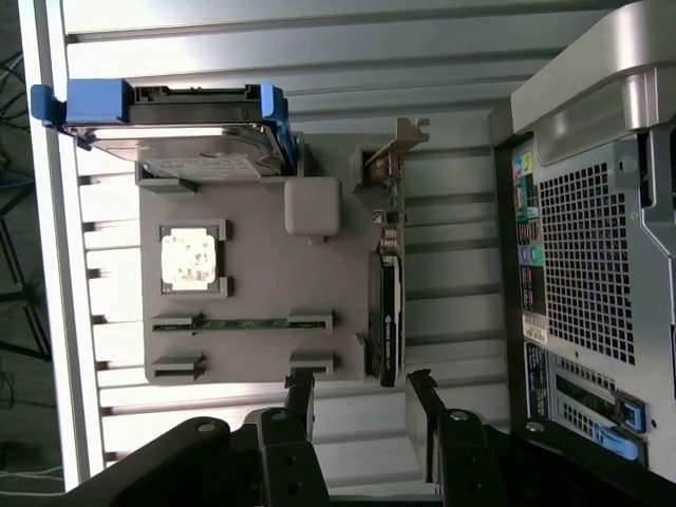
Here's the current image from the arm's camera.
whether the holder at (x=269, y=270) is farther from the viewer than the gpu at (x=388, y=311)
yes
